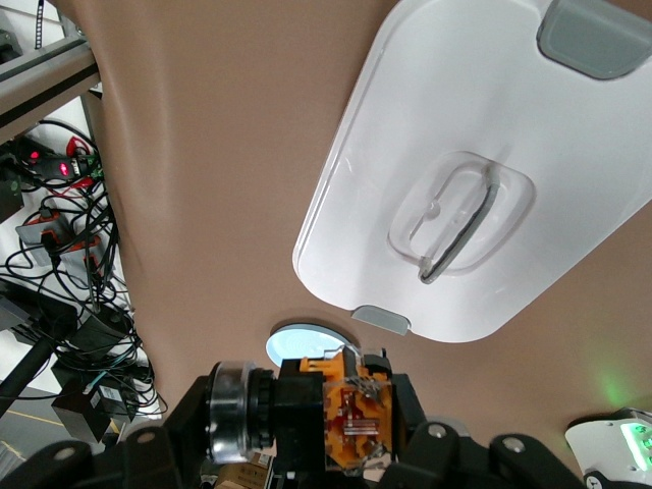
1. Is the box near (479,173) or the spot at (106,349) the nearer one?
Pretty sure it's the box near (479,173).
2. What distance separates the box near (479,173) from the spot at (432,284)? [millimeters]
Somewhere around 131 mm.
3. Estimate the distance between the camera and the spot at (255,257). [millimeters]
Looks like 635 mm.
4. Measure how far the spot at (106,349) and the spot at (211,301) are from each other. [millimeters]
About 375 mm, straight-line.
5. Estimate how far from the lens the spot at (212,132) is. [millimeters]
Looks like 493 mm.
